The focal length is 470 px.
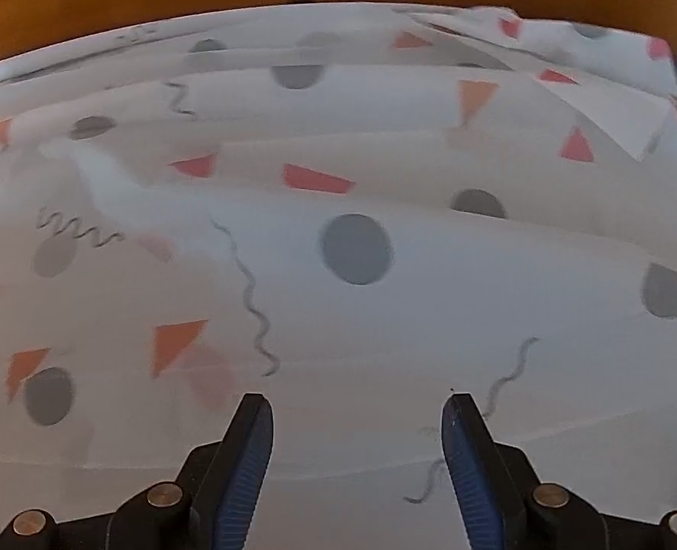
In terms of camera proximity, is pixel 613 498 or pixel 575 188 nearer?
pixel 613 498

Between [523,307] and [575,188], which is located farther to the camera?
[575,188]

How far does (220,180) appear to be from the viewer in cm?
23.1

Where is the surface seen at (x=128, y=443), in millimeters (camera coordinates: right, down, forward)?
(-91, 72, 179)

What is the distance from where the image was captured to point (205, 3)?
0.320 meters

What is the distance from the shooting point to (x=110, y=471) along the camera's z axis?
172mm

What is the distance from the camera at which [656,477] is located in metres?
0.160

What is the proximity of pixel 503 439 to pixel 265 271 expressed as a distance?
0.422 ft

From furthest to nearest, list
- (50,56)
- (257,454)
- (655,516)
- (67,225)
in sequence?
(50,56), (67,225), (655,516), (257,454)

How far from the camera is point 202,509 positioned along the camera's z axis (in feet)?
0.239

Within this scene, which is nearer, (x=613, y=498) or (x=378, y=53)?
(x=613, y=498)

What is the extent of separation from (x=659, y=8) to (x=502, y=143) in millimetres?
271

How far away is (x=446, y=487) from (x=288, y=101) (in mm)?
213

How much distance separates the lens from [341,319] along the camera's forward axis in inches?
8.08

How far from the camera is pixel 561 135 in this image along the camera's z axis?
25.4cm

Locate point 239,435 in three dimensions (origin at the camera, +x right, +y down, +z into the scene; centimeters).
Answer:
(-2.2, 3.5, 9.7)

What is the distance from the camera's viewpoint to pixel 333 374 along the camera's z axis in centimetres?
19.5

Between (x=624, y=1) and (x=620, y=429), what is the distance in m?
0.367

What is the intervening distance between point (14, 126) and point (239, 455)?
0.285 meters

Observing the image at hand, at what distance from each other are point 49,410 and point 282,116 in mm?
199

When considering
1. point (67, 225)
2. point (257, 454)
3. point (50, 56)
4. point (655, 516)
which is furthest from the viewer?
point (50, 56)

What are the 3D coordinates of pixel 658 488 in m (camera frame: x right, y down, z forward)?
(0.142, 0.096, 0.158)

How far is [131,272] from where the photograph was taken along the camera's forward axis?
0.226 metres
